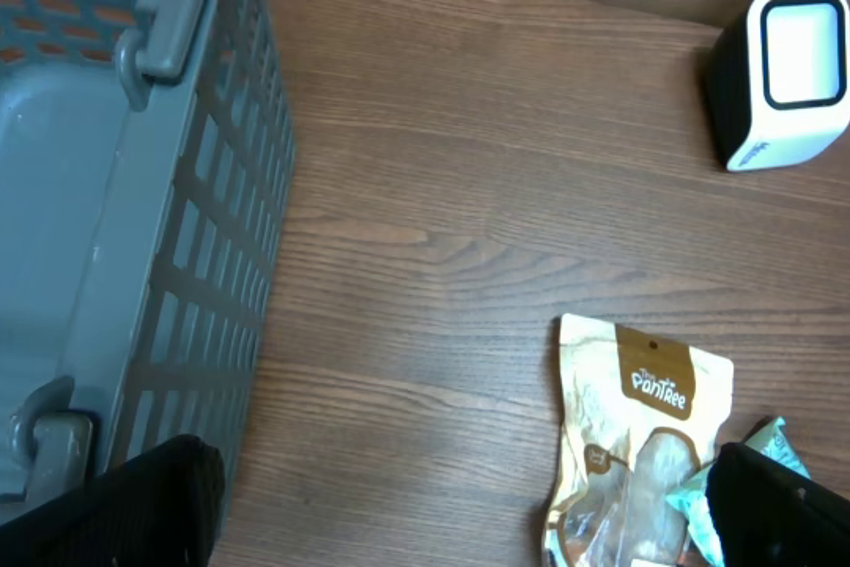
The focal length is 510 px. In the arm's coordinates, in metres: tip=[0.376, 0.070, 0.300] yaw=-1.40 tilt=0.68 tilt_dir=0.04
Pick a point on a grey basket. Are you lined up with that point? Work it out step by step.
Grey basket: pixel (123, 151)
Spot straight below the gripper: (417, 415)
Gap right in the image ≈ -0.100 m
Gap up in the image ≈ 0.087 m
Image right, in the arm's axes = (cos(yaw), sin(yaw)) = (cos(-1.40), sin(-1.40)) = (0.170, -0.985)
Image up, in the arm's axes = (-sin(yaw), cos(yaw)) = (0.985, 0.170)
Move = gap right * image right + gap up * image up = -0.100 * (0.170, -0.985) + 0.087 * (0.985, 0.170) = (0.069, 0.113) m
New position = tip + move = (0.376, 0.070) + (0.069, 0.113) = (0.445, 0.183) m
Distance to move = sqrt(0.069^2 + 0.113^2) = 0.132 m
Lined up (within 0.02 m)? 0.132 >= 0.02, so no
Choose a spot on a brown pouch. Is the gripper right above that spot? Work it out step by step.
Brown pouch: pixel (644, 385)
Spot straight below the gripper: (417, 415)
Gap right in the image ≈ 0.163 m
Gap up in the image ≈ 0.024 m
Image right, in the arm's axes = (cos(yaw), sin(yaw)) = (cos(-1.40), sin(-1.40)) = (0.170, -0.985)
Image up, in the arm's axes = (-sin(yaw), cos(yaw)) = (0.985, 0.170)
Move = gap right * image right + gap up * image up = 0.163 * (0.170, -0.985) + 0.024 * (0.985, 0.170) = (0.051, -0.156) m
New position = tip + move = (0.376, 0.070) + (0.051, -0.156) = (0.427, -0.086) m
Distance to move = sqrt(0.051^2 + (-0.156)^2) = 0.164 m
Lined up (within 0.02 m)? 0.164 >= 0.02, so no
